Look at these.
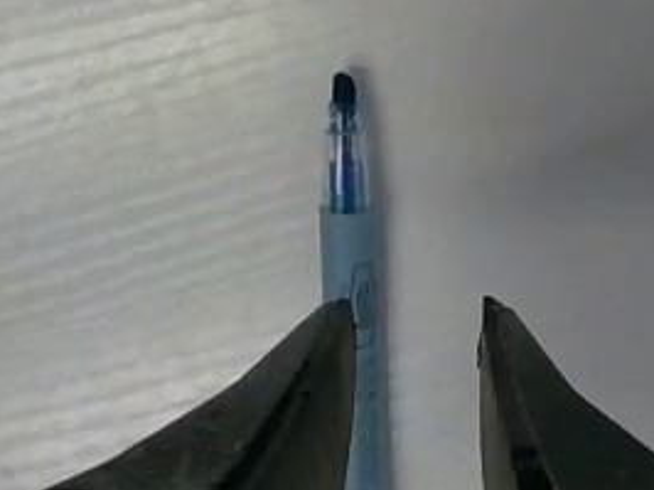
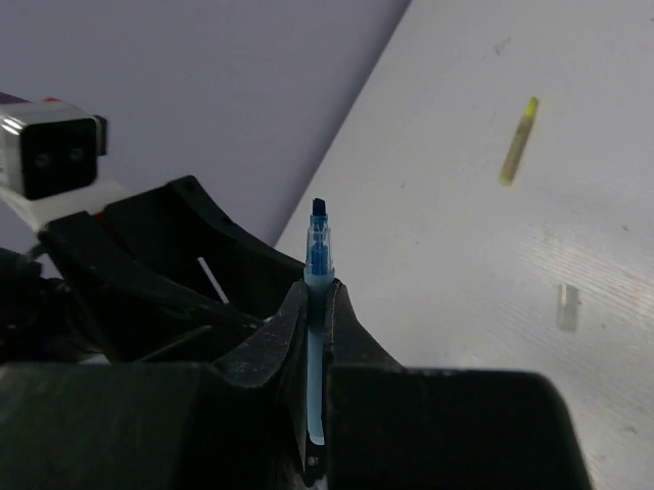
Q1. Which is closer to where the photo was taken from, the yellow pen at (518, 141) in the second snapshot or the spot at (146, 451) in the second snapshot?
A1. the spot at (146, 451) in the second snapshot

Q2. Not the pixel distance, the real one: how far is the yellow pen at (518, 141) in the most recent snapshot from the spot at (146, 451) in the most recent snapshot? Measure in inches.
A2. ~19.5 inches

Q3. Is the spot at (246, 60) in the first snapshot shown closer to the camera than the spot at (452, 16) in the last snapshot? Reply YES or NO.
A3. YES

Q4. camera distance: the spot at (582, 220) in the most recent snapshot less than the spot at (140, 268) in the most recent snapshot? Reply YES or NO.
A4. NO

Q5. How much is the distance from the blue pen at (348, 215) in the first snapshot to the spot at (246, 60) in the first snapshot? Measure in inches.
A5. ~1.4 inches

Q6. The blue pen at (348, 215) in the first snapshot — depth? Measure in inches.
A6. ~7.3 inches

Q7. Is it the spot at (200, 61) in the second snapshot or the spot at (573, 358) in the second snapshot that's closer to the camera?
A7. the spot at (573, 358) in the second snapshot

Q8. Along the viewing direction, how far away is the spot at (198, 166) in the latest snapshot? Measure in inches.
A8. ~26.2 inches

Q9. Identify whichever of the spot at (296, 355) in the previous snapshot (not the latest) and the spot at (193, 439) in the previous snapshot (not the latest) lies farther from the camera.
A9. the spot at (296, 355) in the previous snapshot (not the latest)

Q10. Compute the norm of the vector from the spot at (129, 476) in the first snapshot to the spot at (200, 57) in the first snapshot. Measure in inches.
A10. ~4.5 inches

